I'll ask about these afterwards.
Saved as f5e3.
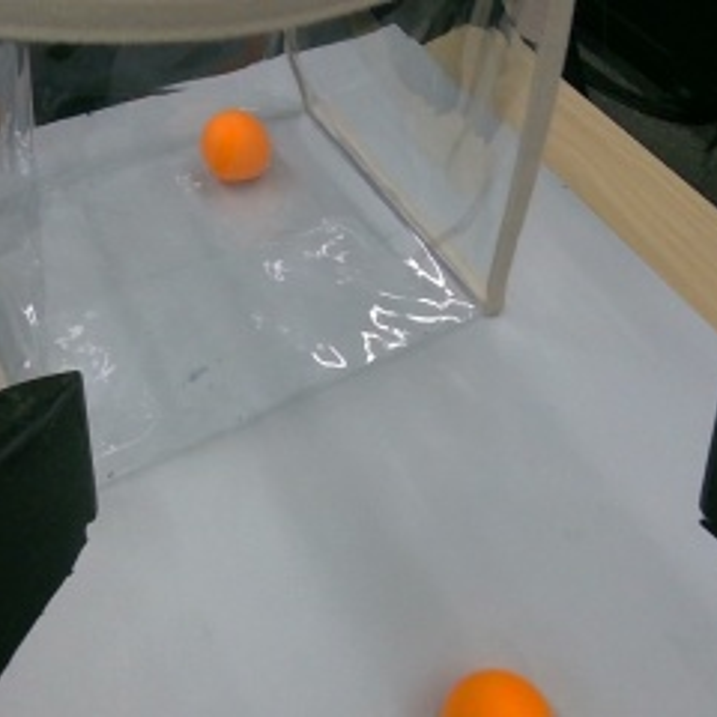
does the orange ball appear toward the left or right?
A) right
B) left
B
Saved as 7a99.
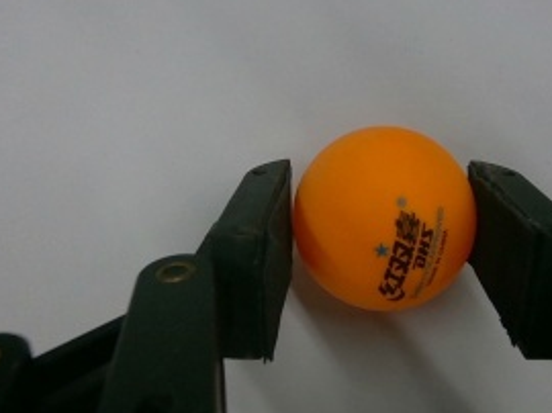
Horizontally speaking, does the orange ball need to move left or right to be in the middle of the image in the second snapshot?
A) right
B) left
B
